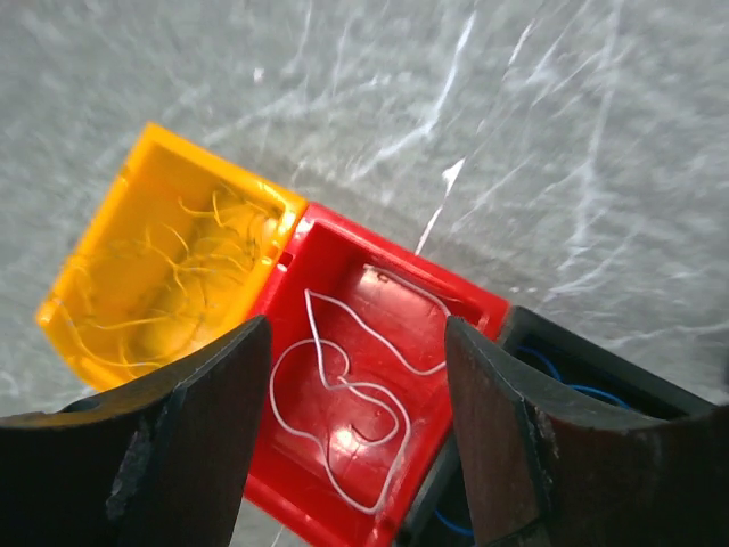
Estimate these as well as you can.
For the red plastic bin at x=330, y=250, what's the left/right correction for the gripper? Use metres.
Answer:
Left 0.022 m.
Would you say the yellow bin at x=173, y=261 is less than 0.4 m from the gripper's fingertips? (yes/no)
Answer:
Yes.
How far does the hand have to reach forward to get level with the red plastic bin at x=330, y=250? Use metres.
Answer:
0.106 m.
